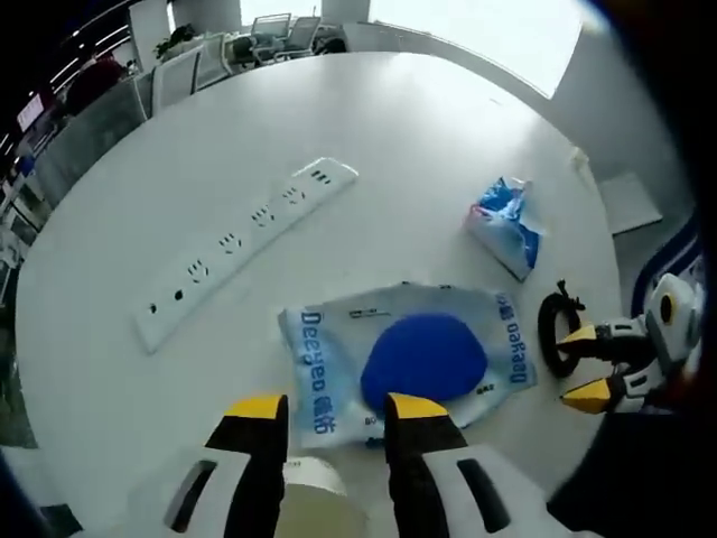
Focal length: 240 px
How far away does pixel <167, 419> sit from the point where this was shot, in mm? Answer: 152 mm.
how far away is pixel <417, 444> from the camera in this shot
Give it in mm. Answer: 61 mm.
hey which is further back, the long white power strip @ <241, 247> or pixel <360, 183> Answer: Pixel <360, 183>.
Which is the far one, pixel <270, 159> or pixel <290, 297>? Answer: Pixel <270, 159>.
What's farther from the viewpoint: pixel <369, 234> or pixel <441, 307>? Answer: Pixel <369, 234>.
